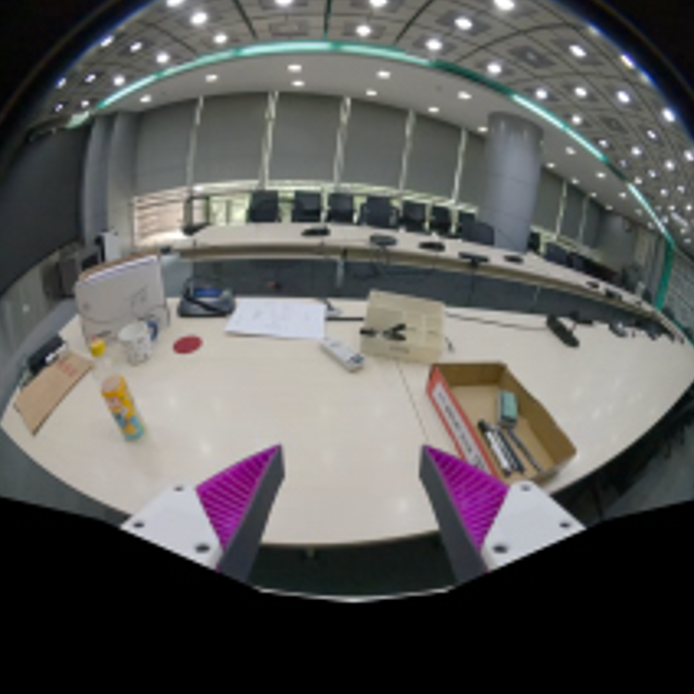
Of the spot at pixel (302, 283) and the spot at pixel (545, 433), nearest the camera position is the spot at pixel (545, 433).
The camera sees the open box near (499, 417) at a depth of fifty-six centimetres.
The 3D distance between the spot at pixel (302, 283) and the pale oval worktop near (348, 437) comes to two hundred two centimetres.
